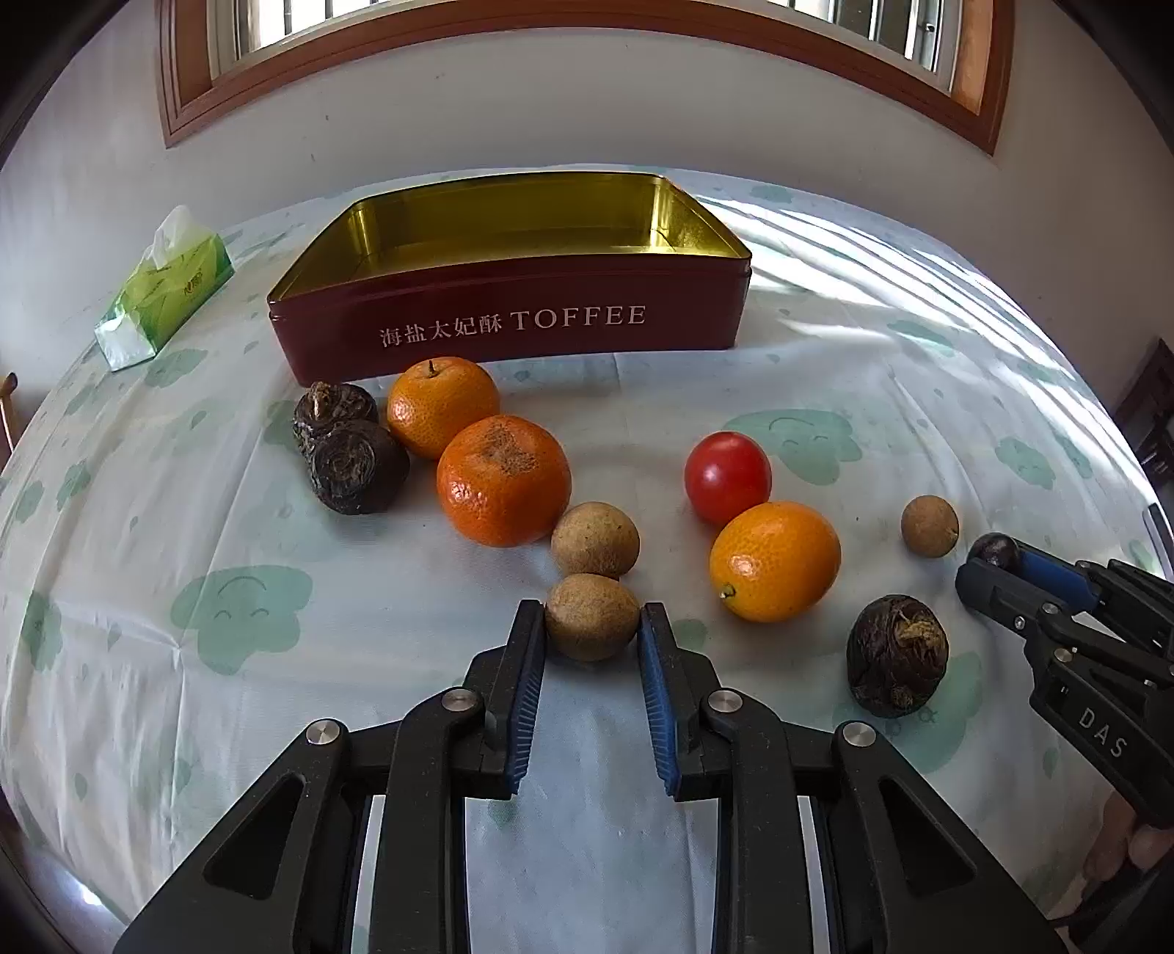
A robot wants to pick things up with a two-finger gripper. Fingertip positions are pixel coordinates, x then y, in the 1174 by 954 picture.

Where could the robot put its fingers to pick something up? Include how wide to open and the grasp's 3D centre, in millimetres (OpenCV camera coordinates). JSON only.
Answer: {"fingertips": [[656, 596], [849, 556]], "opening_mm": 71, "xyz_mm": [54, 25, 132]}

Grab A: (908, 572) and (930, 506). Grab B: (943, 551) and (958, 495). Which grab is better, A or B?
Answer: A

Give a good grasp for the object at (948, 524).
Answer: [[900, 473], [934, 611]]

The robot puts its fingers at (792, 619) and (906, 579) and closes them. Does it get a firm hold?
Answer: No

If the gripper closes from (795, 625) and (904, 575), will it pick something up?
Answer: No

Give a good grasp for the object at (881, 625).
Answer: [[797, 692], [949, 626]]

